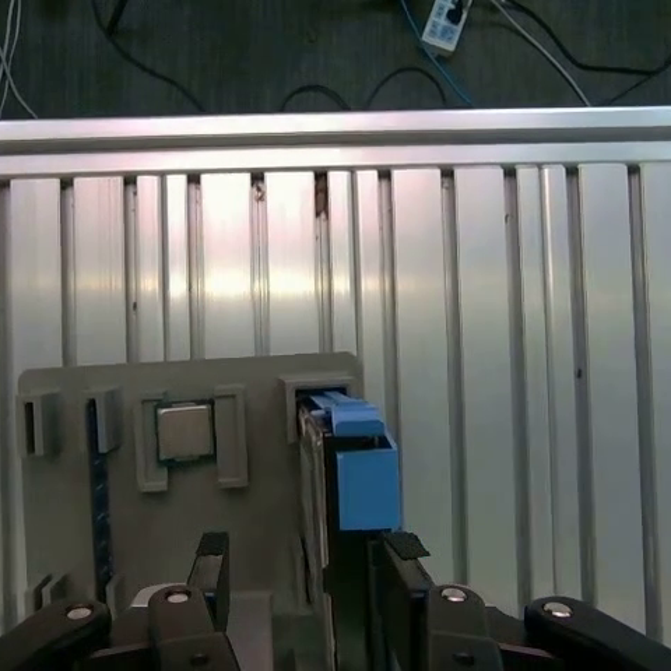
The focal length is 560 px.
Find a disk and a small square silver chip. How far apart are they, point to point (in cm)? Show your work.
Disk: pixel (352, 469), depth: about 18.3 cm
Small square silver chip: pixel (185, 432), depth: about 32.5 cm
Gap in the image plane: about 7.8 cm
Depth gap = 32.5 - 18.3 = 14.2 cm
Total distance = sqrt(gap in the image plane^2 + depth gap^2) = sqrt(7.8^2 + 14.2^2) = 16.2 cm
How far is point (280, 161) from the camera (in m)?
0.348
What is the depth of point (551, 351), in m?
0.347
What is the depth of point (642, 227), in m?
0.352
